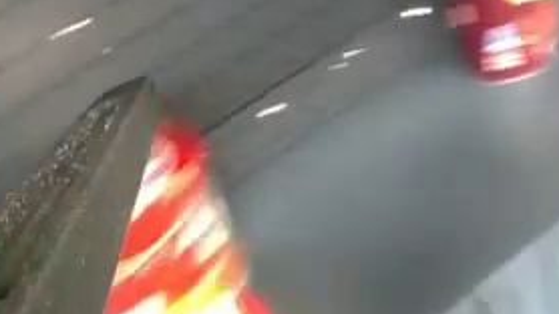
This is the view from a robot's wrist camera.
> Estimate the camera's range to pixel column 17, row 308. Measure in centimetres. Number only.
8.0
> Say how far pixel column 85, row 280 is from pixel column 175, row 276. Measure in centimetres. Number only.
20.6
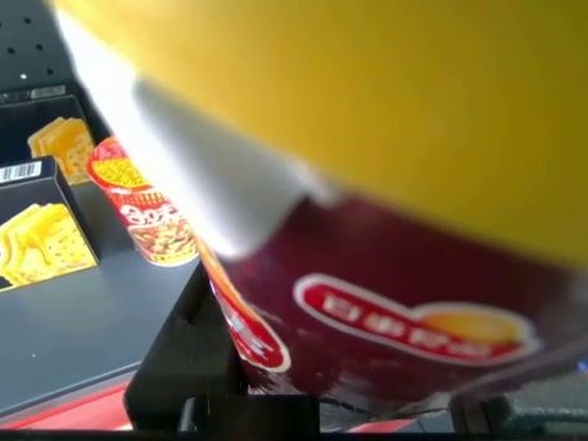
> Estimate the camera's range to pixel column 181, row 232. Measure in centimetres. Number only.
33.3
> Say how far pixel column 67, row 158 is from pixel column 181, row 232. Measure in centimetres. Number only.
17.0
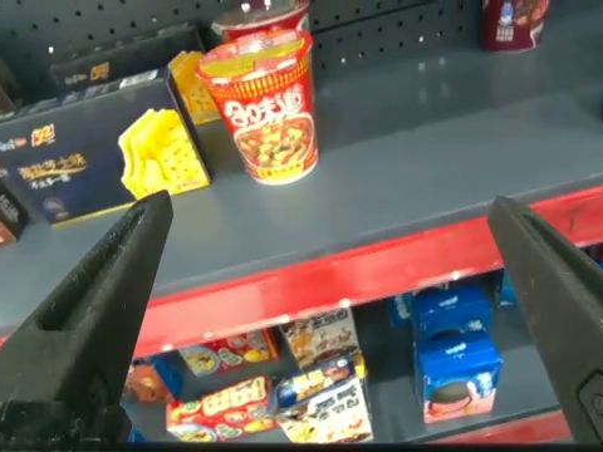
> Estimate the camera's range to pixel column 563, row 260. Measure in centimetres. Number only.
9.2
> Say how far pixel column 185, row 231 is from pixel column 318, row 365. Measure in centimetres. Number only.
26.0
